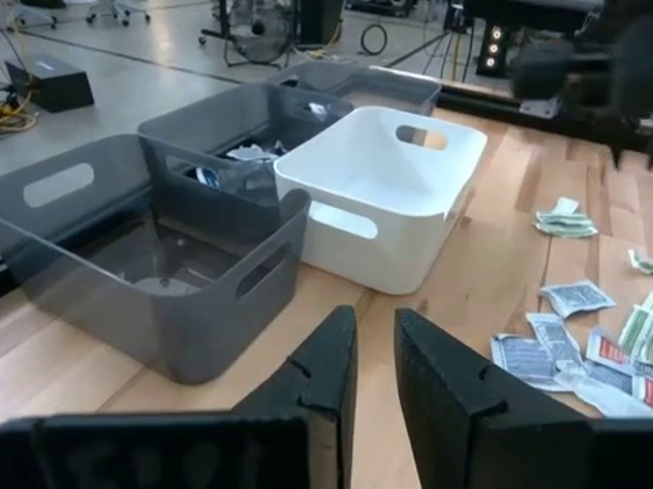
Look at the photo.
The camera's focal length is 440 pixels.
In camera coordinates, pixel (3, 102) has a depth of 2.906 meters.
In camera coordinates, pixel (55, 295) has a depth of 0.304 meters.
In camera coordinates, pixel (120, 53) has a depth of 3.760 meters.
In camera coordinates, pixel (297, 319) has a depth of 0.336 meters.
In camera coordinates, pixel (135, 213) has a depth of 0.416 meters.
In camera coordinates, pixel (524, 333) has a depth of 0.335 meters.
